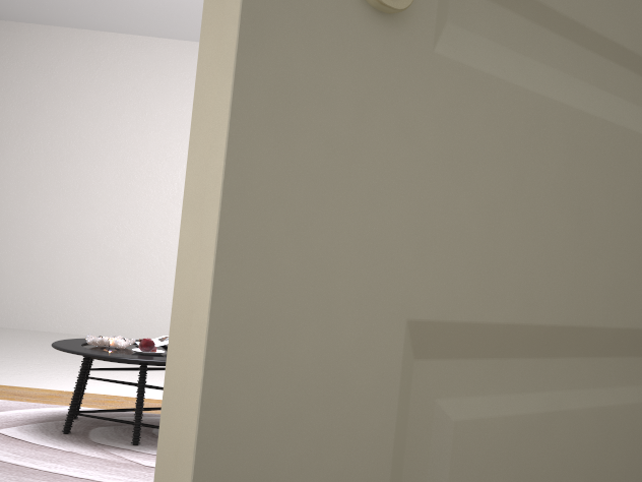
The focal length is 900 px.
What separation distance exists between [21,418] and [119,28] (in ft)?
18.5

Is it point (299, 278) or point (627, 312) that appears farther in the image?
point (627, 312)

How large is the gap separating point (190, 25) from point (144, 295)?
9.28ft

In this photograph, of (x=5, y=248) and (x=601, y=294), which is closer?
(x=601, y=294)

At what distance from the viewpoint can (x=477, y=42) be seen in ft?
1.47

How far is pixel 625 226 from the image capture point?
55 cm

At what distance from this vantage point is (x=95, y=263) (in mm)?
9730

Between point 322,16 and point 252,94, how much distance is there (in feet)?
0.16

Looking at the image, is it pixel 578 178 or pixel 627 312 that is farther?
pixel 627 312

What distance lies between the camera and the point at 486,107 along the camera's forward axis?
0.44 meters

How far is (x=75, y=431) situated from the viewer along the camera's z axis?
4.70 meters

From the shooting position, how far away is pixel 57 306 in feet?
31.9

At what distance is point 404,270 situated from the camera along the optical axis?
407 mm

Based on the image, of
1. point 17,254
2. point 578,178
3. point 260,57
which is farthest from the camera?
point 17,254

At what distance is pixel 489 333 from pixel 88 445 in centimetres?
422

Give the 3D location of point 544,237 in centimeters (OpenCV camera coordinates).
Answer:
(12, 0, 49)

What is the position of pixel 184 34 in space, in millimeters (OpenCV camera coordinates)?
(-1403, -2133, 9474)

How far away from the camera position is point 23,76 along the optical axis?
9.81 meters

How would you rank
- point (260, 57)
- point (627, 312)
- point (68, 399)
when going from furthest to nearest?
point (68, 399)
point (627, 312)
point (260, 57)

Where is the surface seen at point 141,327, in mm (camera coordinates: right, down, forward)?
(-1886, 920, 9689)

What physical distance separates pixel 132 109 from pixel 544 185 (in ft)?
31.5

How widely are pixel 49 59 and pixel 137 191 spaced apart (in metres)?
1.67

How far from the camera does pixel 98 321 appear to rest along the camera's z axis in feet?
31.9
